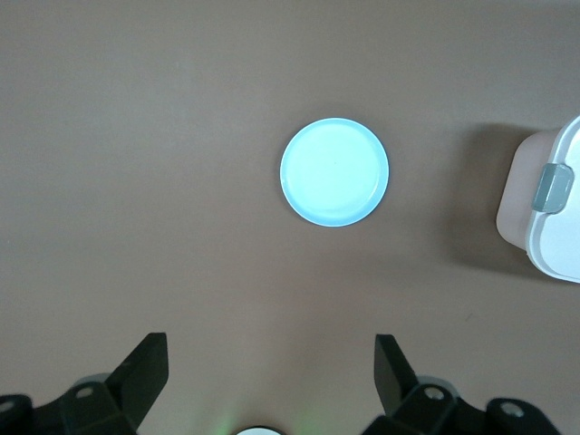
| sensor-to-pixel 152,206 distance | 0.645 m |
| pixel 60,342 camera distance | 0.698 m |
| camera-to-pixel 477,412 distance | 0.104 m |
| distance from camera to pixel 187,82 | 0.606 m |
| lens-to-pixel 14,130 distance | 0.630 m |
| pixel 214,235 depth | 0.651 m |
